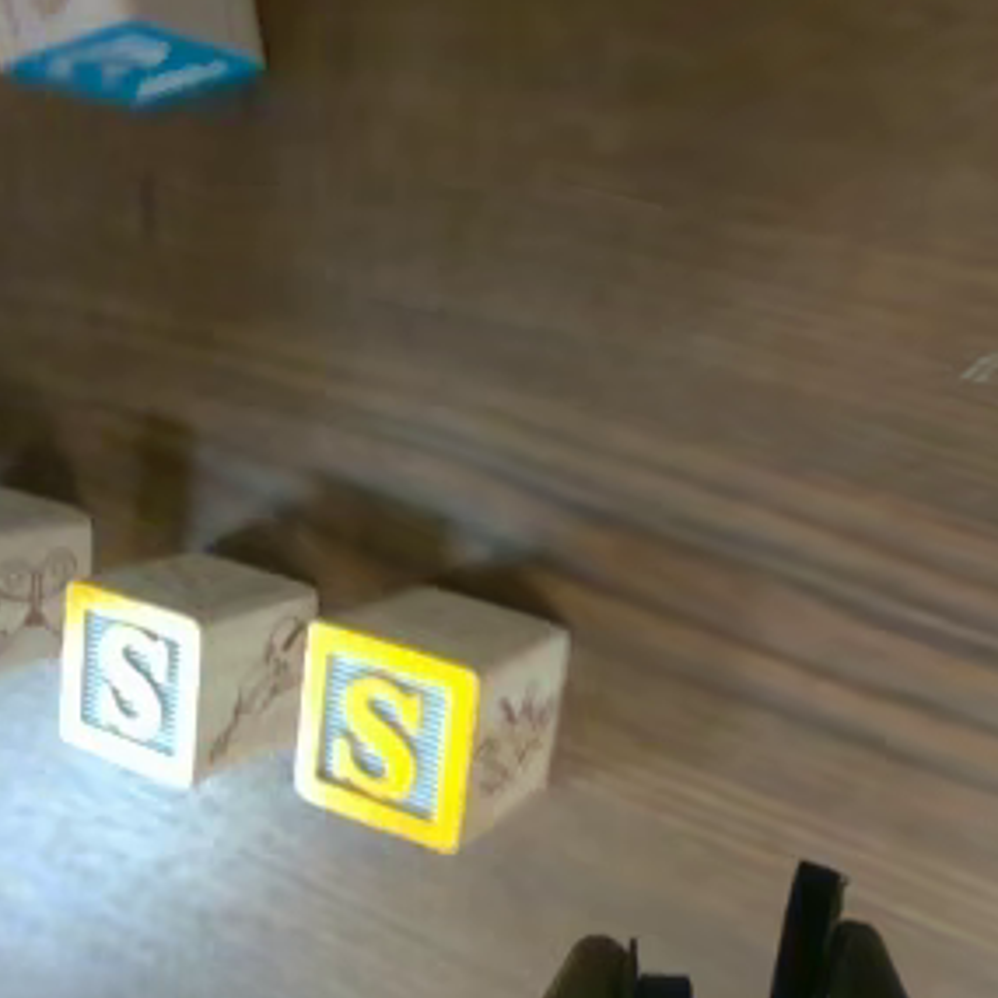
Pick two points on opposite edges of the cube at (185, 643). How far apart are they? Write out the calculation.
Real size ~ 4.2 cm
Edge pixels: (161, 783), (201, 555)
Size in pixels = sqrt((201 - 161)**2 + (783 - 555)**2) = 231 px
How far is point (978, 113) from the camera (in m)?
0.155
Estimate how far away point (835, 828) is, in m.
0.181
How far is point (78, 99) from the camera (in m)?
0.212
